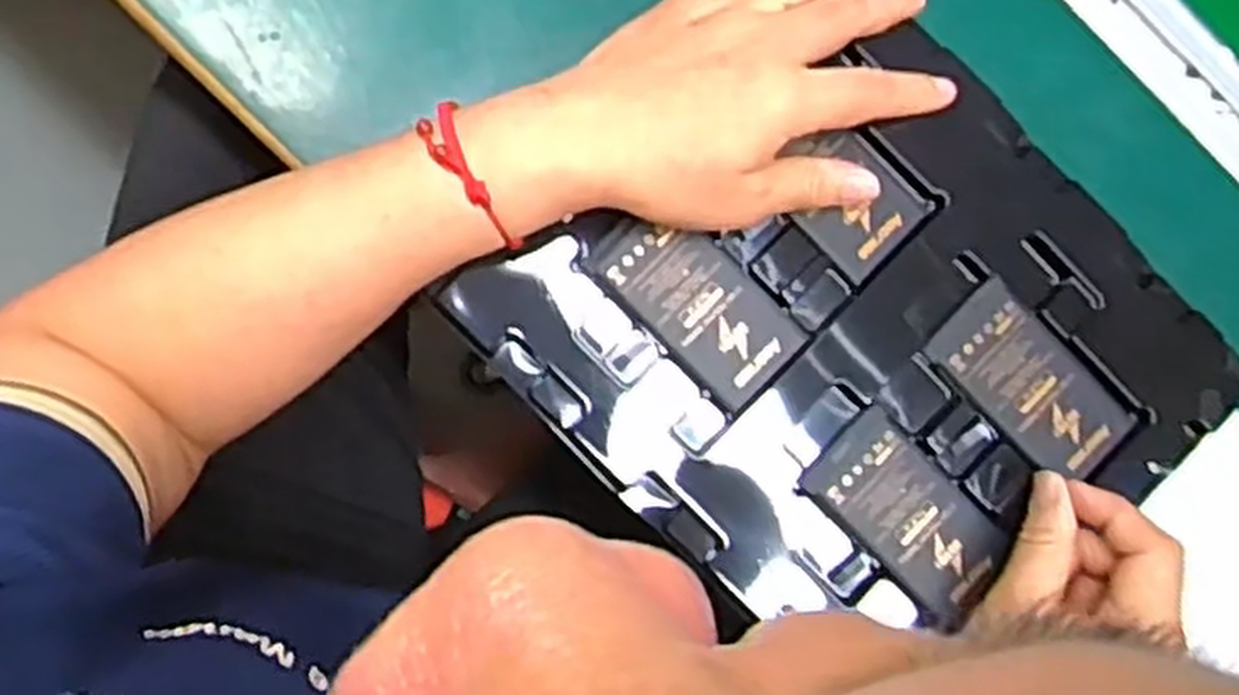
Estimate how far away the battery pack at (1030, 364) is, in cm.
45.8
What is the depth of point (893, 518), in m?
0.44
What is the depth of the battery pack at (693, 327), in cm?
44.4
